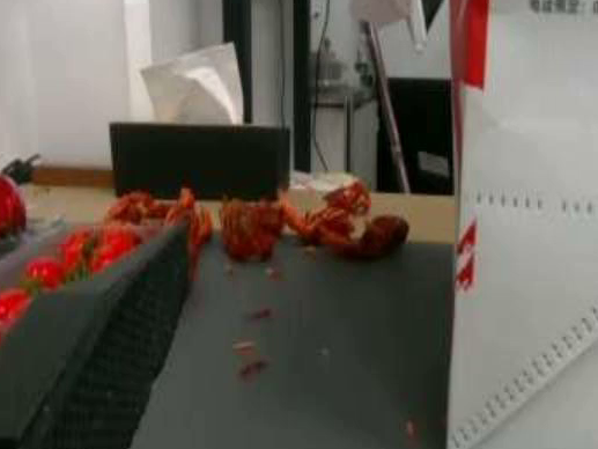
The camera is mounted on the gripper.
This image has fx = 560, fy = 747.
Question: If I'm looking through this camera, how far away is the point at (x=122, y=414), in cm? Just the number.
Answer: 9.7

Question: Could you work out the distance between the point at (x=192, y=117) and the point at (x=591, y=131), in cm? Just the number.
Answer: 66.4

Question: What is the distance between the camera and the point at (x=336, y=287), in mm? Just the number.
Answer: 479

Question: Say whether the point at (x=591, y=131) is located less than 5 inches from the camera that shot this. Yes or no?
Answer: No.

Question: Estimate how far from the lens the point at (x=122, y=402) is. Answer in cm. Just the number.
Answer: 9.7

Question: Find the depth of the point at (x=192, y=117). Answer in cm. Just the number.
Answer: 81.2

